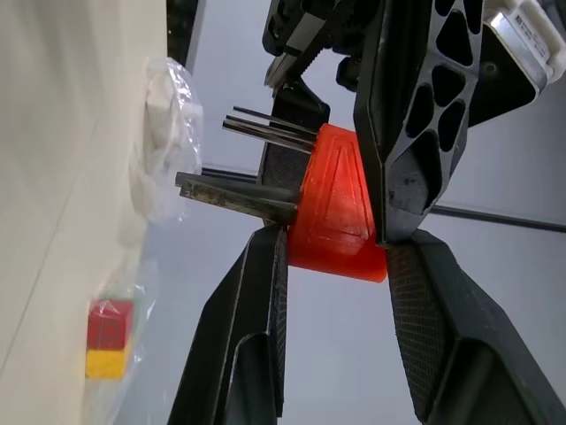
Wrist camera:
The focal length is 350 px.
**Question:** How far off is the red block @ <336, 213> from pixel <384, 243>? [mm] Digits only. It may not be in the frame, in which case answer 'n/a'.
**Answer:** 14

**Question:** What's the depth of pixel <60, 46> in this frame? [mm] Digits only.
**Answer:** 218

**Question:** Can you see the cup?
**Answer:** no

**Question:** Between pixel <495, 17> and pixel <286, 51>, which is nearer the lens?
**Answer:** pixel <495, 17>

